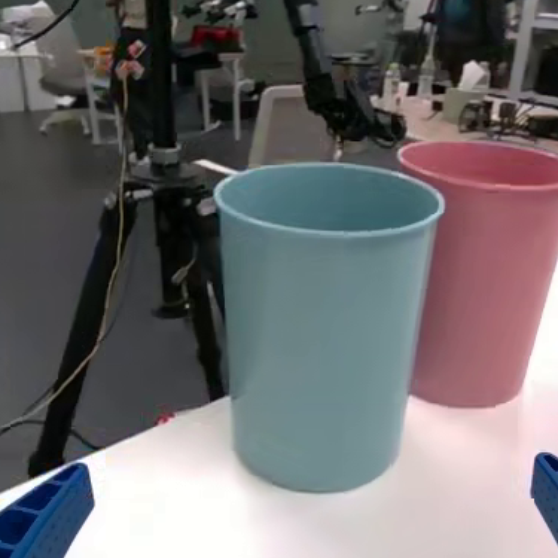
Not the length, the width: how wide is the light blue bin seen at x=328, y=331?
It's about 5.6 in across.

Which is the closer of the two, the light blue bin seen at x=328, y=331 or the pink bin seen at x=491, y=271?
The light blue bin is closest.

